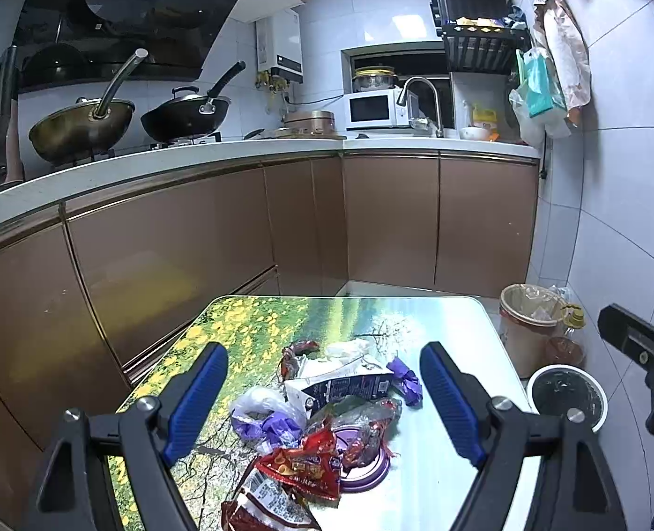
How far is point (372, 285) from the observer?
1.490 meters

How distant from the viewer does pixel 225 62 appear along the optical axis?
120.3 cm

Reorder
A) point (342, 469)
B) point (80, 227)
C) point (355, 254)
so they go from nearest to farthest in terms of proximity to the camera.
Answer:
point (342, 469) → point (80, 227) → point (355, 254)

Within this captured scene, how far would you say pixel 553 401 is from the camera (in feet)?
1.800

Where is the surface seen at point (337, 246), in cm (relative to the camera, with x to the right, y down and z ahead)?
(4.7, -8.9, 136.0)

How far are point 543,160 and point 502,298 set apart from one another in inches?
22.66

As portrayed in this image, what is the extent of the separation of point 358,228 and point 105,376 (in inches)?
48.08

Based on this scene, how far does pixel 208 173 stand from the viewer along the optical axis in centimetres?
61.0

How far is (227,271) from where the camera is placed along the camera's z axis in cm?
71.9

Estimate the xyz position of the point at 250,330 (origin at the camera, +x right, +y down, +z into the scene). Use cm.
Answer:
(-14.4, 12.3, 52.0)

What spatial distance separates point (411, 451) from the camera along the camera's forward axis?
0.873 ft

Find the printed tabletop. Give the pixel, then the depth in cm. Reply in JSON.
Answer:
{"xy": [449, 325], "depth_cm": 48.1}

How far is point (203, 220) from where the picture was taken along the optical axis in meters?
0.619

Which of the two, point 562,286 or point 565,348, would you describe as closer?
point 565,348

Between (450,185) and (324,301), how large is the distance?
0.868 metres

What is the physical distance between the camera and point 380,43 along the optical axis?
143.8 cm

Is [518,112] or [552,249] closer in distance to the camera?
[518,112]

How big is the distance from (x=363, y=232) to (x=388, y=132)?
749mm
